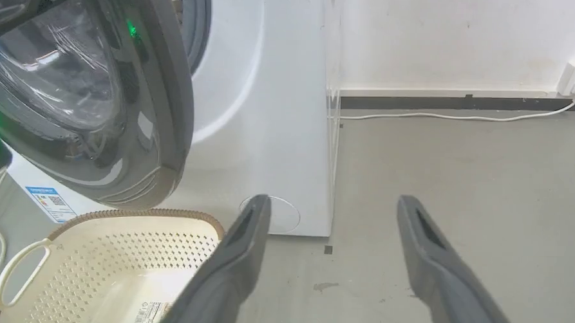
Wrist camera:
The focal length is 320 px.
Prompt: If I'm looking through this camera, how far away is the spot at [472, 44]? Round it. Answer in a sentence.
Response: The depth is 0.82 metres.

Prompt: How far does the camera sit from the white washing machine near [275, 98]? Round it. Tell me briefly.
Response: 0.46 metres.

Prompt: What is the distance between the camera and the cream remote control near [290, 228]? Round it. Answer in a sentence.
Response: I can't see the cream remote control here.

